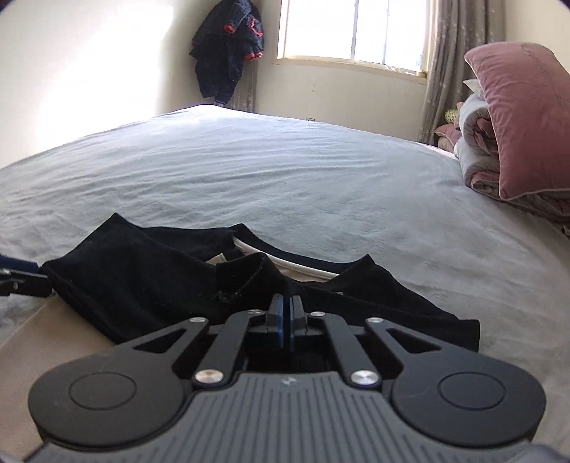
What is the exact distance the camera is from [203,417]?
1.69 inches

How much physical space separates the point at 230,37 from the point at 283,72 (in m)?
0.61

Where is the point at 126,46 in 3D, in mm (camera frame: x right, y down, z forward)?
(-1167, -1382, 1283)

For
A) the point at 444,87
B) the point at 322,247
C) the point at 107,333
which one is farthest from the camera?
the point at 444,87

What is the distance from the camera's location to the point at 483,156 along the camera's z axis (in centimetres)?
58.1

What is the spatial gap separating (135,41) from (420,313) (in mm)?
2268

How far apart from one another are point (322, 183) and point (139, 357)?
0.48 metres

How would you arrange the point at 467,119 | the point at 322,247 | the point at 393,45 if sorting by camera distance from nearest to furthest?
the point at 322,247 → the point at 467,119 → the point at 393,45

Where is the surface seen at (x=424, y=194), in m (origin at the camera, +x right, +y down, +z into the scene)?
(0.275, -0.084, 0.478)

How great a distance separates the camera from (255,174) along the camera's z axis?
21.32 inches

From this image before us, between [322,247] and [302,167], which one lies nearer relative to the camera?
[322,247]

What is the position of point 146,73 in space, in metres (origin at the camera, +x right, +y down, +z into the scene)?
(-1.091, -1.266, 1.560)

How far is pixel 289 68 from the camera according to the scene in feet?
6.86

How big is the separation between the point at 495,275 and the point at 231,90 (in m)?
2.31

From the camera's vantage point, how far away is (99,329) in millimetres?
183

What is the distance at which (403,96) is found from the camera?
182.4 cm

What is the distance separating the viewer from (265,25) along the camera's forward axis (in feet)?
6.32

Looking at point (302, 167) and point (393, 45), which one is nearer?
point (302, 167)

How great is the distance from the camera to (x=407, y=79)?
5.738 feet

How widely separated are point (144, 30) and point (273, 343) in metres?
2.32

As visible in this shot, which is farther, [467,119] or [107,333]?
[467,119]

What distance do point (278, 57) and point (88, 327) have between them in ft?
8.45

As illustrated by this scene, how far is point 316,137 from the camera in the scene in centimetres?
92.2
